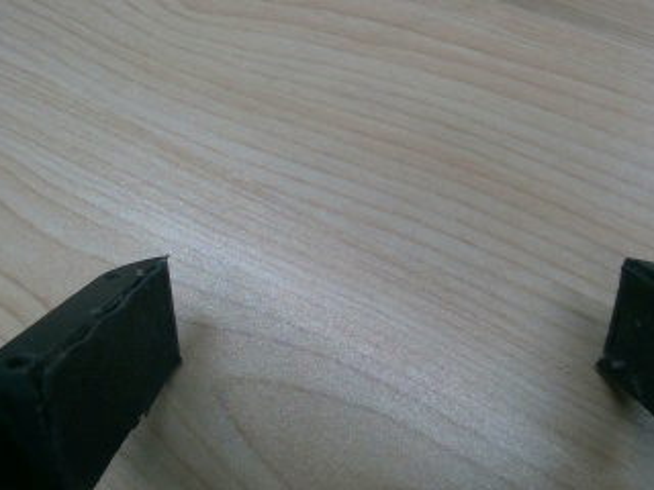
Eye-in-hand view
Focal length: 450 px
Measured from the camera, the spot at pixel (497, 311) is 3.9 inches away.
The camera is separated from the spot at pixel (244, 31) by 5.6 inches.
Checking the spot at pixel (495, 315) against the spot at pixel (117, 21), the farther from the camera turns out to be the spot at pixel (117, 21).
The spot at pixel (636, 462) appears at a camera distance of 3.3 inches.
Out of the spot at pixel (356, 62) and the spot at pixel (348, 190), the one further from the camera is the spot at pixel (356, 62).
